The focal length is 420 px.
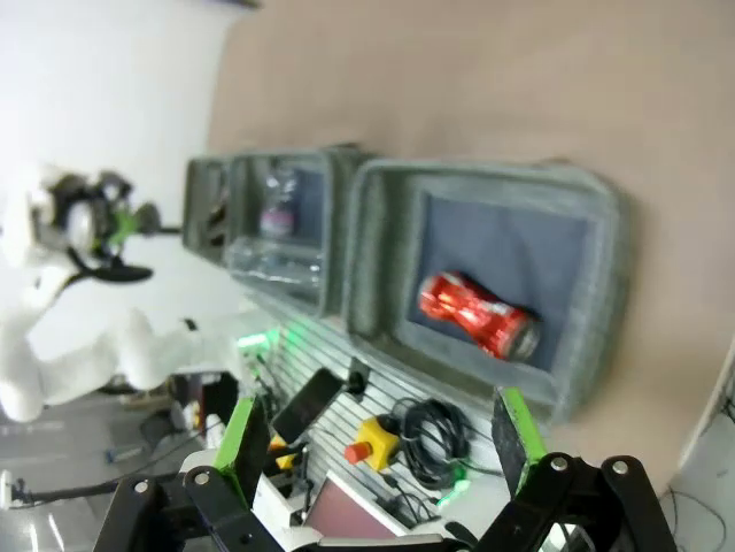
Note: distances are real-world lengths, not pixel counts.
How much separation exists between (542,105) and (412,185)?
0.182m

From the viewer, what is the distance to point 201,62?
1.357 metres

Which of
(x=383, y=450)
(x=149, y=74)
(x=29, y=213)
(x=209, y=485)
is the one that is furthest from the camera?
(x=149, y=74)

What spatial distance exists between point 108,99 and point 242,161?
0.978 meters

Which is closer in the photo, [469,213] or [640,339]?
[640,339]

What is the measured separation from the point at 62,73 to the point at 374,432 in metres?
1.495

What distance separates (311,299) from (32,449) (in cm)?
389.0

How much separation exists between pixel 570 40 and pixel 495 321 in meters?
0.299

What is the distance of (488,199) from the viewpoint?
42.4cm

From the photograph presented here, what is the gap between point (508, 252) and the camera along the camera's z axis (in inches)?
16.26

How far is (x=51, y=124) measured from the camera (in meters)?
1.071

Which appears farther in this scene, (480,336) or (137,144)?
(137,144)

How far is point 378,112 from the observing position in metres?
0.554

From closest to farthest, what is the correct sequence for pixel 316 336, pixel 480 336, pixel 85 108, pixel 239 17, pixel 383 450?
pixel 480 336, pixel 383 450, pixel 316 336, pixel 85 108, pixel 239 17

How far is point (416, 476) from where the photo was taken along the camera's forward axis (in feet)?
2.250

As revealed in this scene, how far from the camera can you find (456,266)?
1.529 feet

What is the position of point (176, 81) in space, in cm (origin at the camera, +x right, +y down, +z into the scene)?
(-71.8, -76.0, 131.8)

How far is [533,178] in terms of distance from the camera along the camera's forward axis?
31.9 cm

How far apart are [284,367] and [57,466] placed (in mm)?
3311

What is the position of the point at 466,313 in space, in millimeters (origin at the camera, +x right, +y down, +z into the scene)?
(99, 29, 409)

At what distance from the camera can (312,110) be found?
0.675 m

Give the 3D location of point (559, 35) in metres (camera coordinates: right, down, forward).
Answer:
(0.198, -0.258, 0.345)

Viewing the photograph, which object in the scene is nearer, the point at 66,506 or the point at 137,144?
the point at 137,144
